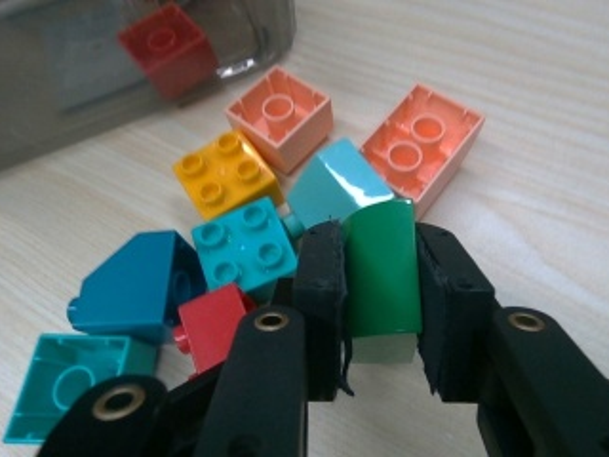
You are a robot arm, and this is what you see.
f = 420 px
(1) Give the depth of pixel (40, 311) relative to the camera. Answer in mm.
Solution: About 172 millimetres.
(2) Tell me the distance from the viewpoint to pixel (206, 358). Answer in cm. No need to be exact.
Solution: About 12 centimetres.
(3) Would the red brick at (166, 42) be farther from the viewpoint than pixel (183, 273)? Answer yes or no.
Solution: Yes.
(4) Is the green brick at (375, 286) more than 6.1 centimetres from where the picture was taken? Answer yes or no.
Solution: Yes.
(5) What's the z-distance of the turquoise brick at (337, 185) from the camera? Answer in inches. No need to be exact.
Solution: About 6 inches.
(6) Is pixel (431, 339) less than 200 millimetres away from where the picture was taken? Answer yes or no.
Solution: Yes.
